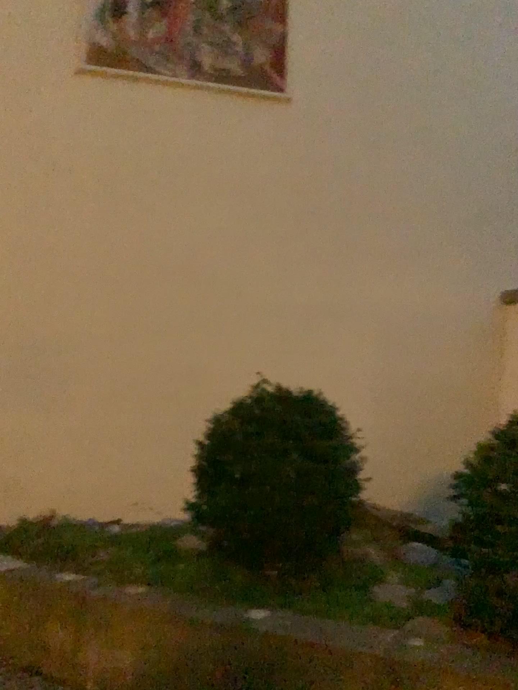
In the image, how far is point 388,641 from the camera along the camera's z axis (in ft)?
7.65

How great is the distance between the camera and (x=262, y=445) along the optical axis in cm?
290

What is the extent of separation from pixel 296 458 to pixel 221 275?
2397 millimetres

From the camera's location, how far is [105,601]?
299cm

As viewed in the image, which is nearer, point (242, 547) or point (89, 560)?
point (242, 547)

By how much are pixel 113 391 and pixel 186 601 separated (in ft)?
7.18

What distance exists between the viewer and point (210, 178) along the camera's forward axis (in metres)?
4.93

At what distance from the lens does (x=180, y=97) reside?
489cm

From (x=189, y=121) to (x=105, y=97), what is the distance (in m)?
0.70

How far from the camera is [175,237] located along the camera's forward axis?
4824mm

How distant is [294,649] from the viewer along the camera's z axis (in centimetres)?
243

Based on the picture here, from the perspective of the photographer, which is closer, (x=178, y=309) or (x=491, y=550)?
(x=491, y=550)

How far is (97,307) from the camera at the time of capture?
4645 millimetres

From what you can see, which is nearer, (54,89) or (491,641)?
(491,641)

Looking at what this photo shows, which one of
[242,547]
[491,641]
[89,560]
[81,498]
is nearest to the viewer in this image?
[491,641]

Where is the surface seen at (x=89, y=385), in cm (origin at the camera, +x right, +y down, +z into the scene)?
(-134, 38, 460)

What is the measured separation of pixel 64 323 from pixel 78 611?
2.24 m

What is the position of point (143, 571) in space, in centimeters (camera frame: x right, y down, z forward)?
(-62, 127, 313)

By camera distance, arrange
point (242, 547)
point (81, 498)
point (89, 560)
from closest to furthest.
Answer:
point (242, 547)
point (89, 560)
point (81, 498)

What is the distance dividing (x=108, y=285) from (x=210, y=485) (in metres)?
2.20

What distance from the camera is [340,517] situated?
2.94m

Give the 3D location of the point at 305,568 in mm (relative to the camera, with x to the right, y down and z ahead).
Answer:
(240, 1181, 2951)

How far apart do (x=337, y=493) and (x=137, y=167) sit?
3199 millimetres
